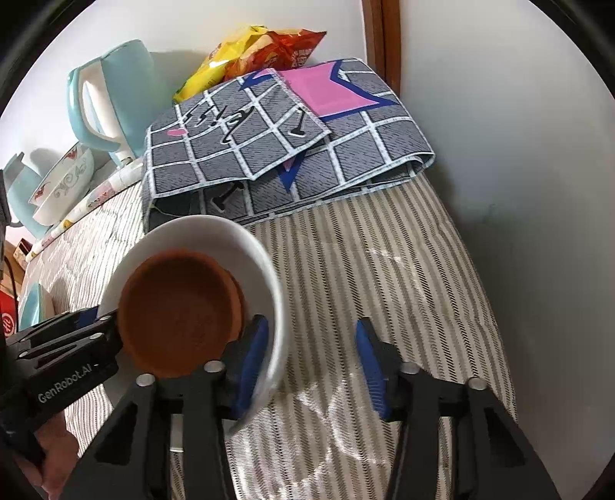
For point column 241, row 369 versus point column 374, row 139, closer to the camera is point column 241, row 369.
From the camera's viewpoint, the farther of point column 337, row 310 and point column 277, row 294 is point column 337, row 310.
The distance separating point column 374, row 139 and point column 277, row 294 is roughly 15 centimeters.
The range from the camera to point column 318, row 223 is 18 centimeters.
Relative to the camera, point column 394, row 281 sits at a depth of 15 centimeters.
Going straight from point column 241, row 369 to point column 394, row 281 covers 11 centimeters.
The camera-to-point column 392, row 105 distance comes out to 17 centimeters.
